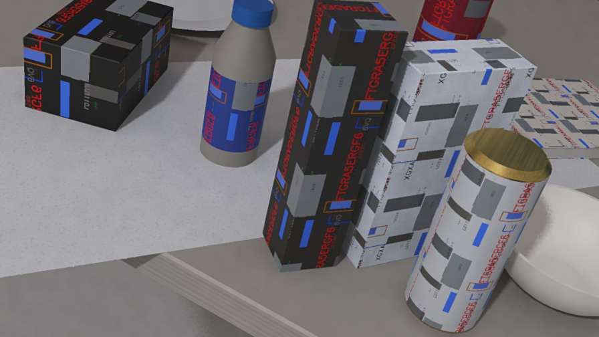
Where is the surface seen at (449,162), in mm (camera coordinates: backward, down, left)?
(-475, -4, -102)

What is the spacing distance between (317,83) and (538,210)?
0.826ft

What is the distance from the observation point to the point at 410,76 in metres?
0.42

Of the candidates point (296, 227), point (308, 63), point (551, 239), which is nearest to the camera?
point (308, 63)

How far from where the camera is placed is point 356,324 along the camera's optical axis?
0.46m

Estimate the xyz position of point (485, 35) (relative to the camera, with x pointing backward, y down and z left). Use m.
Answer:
(-0.935, -0.178, -0.248)

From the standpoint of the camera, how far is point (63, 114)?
0.58m

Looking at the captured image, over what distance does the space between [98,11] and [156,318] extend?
940 mm

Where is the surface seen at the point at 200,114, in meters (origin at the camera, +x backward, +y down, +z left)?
(-0.629, -0.049, 0.089)

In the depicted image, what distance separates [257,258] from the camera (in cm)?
49.0

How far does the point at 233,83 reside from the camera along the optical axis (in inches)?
20.81

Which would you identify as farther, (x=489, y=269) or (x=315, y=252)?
(x=315, y=252)

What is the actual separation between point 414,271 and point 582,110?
1.303 feet

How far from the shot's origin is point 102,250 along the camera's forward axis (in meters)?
0.47

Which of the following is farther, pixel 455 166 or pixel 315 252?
pixel 315 252

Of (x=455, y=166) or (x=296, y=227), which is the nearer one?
(x=455, y=166)

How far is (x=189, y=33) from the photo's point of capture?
76.0cm

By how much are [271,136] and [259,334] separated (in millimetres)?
209

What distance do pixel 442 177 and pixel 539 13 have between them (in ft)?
2.21

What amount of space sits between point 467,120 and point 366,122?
0.249ft

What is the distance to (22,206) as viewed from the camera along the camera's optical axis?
1.591 feet

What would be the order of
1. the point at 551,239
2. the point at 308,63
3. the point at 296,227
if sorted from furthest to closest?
the point at 551,239 → the point at 296,227 → the point at 308,63

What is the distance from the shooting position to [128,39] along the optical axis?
1.893 ft
